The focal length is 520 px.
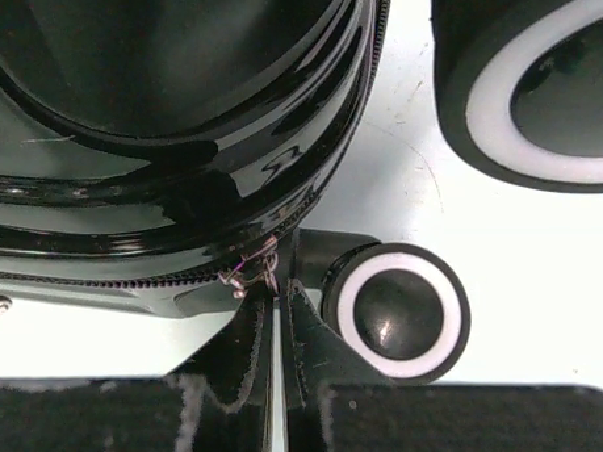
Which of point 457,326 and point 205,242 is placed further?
point 457,326

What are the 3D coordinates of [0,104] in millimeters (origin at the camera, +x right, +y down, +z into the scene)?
(-42, -17, 71)

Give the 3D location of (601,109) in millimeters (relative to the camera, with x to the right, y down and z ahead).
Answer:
(46, -18, 81)

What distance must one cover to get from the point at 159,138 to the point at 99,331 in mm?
170

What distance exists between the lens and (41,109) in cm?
7.3

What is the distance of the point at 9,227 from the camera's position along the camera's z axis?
99 mm

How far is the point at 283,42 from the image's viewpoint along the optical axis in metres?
0.081

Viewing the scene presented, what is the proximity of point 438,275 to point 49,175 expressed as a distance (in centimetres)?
15.6

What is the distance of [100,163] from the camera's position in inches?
3.36

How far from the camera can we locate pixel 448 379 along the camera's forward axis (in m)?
0.227

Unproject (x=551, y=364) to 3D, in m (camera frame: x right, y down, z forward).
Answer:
(0.111, 0.062, 0.233)

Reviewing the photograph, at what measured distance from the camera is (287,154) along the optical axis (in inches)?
4.10

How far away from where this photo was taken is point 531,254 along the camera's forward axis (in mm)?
252

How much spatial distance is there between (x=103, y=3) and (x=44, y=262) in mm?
65

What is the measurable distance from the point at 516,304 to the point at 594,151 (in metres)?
0.165

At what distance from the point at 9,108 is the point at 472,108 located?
0.223ft

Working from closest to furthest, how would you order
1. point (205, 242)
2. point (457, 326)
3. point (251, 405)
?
point (251, 405), point (205, 242), point (457, 326)

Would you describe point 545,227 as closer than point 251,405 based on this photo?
No

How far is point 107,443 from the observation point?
33 millimetres

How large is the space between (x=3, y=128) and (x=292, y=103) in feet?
0.156

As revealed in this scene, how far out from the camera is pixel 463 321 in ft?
0.659

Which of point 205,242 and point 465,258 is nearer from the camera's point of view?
point 205,242

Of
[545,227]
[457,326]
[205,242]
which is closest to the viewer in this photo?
[205,242]
